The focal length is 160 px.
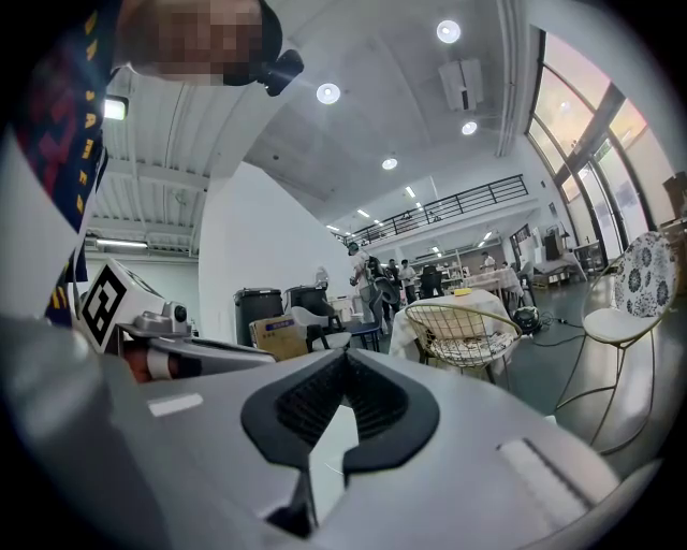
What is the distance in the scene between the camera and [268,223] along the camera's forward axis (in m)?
2.745

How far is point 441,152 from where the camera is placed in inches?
166.66

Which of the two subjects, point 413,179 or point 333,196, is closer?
point 413,179

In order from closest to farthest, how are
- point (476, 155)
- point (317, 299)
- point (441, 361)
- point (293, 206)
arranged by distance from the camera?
point (441, 361) → point (317, 299) → point (293, 206) → point (476, 155)

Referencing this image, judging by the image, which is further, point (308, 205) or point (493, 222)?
point (308, 205)

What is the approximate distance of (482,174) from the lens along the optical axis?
4.025 m

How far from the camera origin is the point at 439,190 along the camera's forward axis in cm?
503.1

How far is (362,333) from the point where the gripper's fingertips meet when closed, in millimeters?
1621

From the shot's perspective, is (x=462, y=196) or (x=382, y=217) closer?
(x=462, y=196)

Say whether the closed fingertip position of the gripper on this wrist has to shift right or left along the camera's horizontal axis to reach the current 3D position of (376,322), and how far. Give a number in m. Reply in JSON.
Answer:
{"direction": "right", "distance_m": 0.303}

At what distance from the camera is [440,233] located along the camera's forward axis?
4991mm

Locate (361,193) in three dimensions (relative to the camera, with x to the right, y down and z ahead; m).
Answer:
(0.471, -2.874, 5.863)

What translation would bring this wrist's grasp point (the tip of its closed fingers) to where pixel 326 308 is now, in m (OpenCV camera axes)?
(-0.265, 0.444, 1.836)

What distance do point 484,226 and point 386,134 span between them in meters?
4.287

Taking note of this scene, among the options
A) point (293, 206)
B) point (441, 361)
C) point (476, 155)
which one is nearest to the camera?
point (441, 361)

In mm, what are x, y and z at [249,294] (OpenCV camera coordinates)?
(-1148, 304, 1677)

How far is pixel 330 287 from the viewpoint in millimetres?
3721

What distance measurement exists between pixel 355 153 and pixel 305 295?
474.3cm

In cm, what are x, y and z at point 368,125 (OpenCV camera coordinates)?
(56.9, -414.2, 372.6)

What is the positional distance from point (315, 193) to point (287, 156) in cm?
179.0

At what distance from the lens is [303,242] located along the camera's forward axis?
341.1 centimetres

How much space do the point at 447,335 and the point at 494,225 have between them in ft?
19.326

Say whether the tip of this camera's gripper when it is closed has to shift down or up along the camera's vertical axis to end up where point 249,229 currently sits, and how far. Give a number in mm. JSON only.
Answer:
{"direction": "up", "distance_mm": 699}

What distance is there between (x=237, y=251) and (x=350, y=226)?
5531mm

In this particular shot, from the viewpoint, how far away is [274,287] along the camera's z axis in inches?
99.59

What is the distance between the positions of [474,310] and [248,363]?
1.904 ft

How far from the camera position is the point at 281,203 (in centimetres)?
314.2
